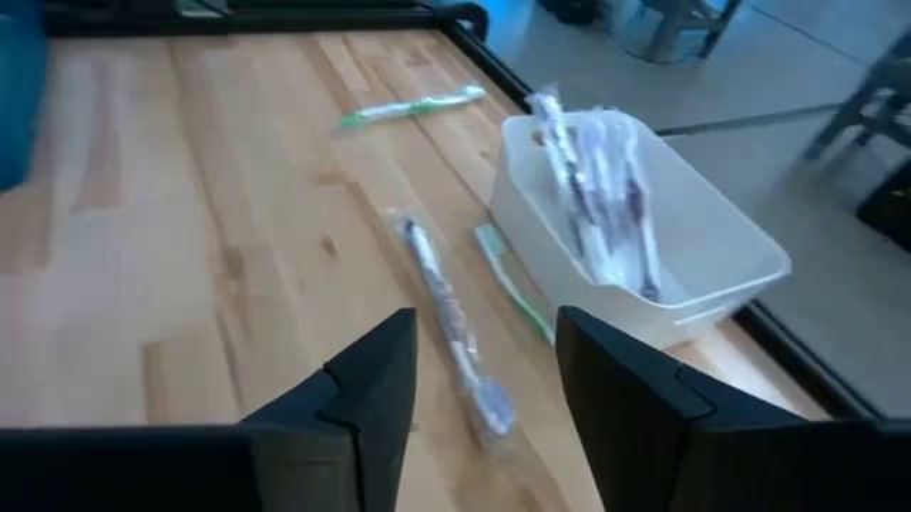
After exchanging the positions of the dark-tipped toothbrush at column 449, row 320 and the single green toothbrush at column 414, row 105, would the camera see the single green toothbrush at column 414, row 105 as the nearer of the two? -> yes
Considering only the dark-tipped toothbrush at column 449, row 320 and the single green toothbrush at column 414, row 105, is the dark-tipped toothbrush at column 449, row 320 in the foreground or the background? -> the foreground
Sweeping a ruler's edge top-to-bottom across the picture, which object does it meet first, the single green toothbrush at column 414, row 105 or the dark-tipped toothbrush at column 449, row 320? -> the single green toothbrush
